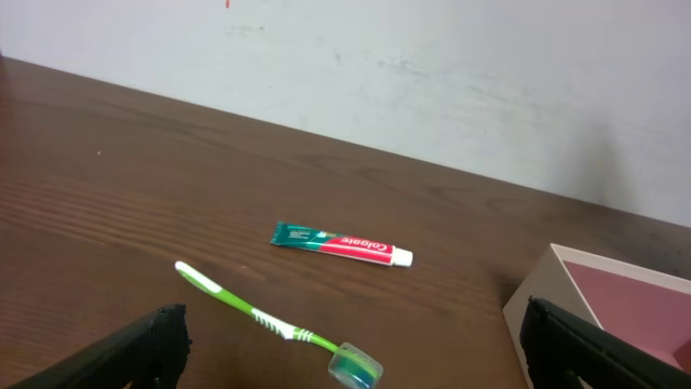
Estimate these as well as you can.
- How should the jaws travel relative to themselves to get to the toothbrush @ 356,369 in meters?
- Right by 0.007 m; down by 0.151 m; forward by 0.100 m
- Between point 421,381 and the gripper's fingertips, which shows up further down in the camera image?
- Point 421,381
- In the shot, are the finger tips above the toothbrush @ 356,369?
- Yes
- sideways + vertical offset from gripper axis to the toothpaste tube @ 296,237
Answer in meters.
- Left by 0.053 m; down by 0.125 m
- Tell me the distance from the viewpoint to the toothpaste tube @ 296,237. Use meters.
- 0.361 m
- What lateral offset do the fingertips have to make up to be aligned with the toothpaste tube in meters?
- Left by 0.053 m
